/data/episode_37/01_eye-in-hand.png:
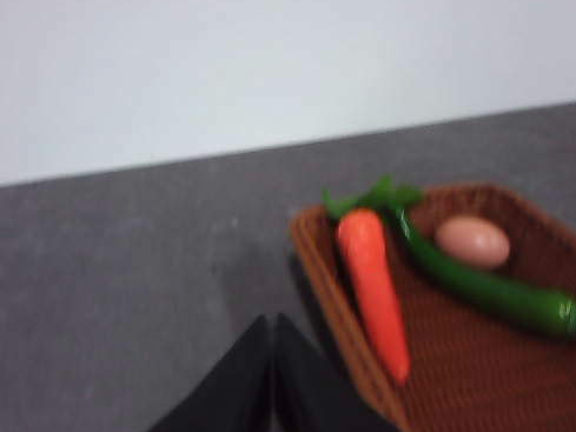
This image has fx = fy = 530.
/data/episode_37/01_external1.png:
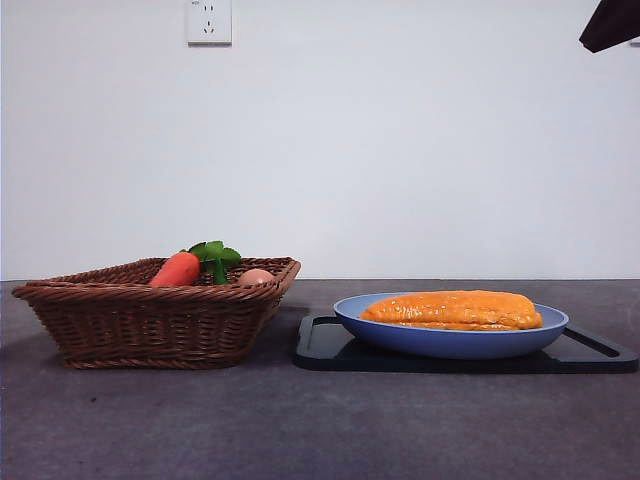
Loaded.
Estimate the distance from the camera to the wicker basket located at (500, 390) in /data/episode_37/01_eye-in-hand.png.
From the look of it, the wicker basket located at (500, 390) in /data/episode_37/01_eye-in-hand.png is 0.349 m from the camera.
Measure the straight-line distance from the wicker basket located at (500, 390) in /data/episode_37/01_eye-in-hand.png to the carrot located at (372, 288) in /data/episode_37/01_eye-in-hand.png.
distance from the wicker basket located at (500, 390) in /data/episode_37/01_eye-in-hand.png to the carrot located at (372, 288) in /data/episode_37/01_eye-in-hand.png is roughly 0.102 m
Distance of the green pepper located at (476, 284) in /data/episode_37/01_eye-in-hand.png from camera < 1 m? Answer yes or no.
Yes
